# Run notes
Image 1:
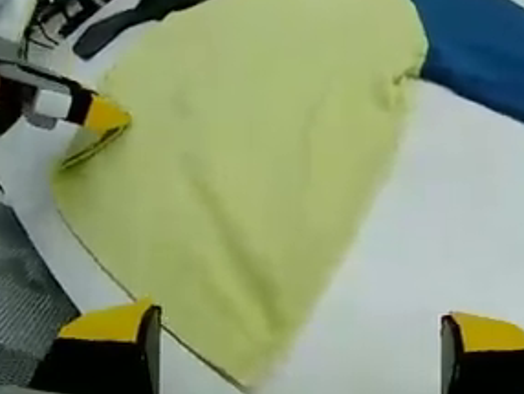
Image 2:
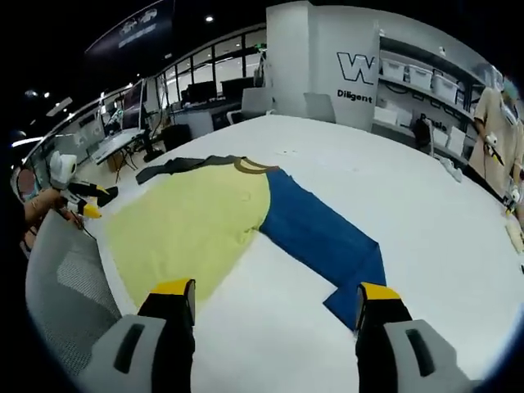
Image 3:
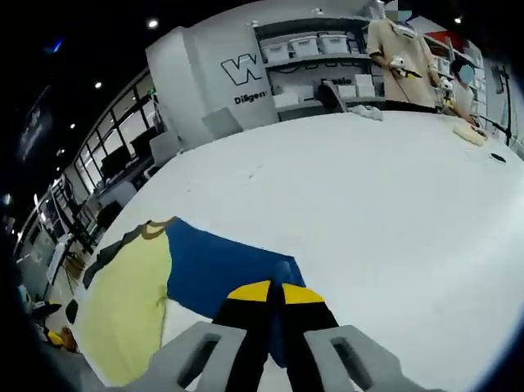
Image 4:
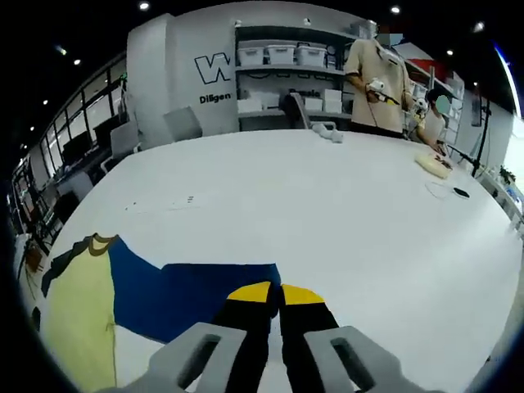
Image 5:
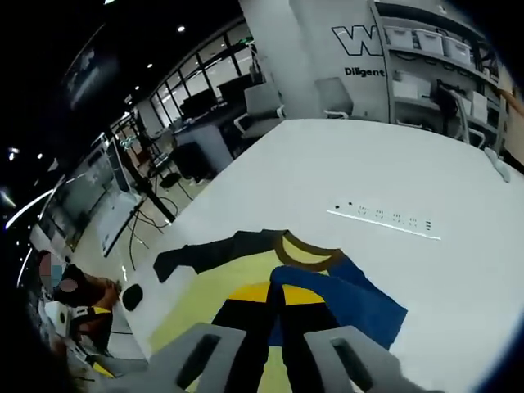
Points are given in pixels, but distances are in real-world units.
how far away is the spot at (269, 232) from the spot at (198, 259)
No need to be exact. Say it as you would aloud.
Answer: Nineteen centimetres
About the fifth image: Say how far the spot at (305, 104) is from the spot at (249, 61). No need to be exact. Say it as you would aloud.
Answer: One hundred seventy centimetres
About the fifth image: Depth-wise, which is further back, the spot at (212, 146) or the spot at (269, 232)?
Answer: The spot at (212, 146)
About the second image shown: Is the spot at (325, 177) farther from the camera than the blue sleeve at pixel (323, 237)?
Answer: Yes
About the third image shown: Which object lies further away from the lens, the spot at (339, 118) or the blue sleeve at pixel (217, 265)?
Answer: The spot at (339, 118)
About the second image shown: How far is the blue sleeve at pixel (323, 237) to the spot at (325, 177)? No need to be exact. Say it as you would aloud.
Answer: Twenty centimetres
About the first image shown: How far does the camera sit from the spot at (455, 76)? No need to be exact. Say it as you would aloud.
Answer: Twenty-four centimetres
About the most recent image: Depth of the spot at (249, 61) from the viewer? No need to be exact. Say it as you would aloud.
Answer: Two hundred forty-two centimetres
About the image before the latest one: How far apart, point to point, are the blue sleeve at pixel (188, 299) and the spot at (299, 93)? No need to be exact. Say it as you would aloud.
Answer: Two hundred sixty-four centimetres
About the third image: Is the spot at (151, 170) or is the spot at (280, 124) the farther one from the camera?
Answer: The spot at (151, 170)
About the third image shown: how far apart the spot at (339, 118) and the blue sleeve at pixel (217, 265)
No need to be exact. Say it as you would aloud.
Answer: Eighty-one centimetres
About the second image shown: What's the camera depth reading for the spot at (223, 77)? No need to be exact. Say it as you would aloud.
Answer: Three hundred twenty centimetres
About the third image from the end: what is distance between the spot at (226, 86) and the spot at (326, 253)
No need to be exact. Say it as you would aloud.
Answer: Two hundred sixty-six centimetres
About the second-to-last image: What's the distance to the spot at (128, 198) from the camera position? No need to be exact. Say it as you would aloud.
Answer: Forty-two centimetres
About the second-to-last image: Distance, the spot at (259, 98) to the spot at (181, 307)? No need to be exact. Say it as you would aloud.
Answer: Two hundred sixteen centimetres
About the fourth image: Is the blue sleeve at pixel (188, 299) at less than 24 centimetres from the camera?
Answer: Yes
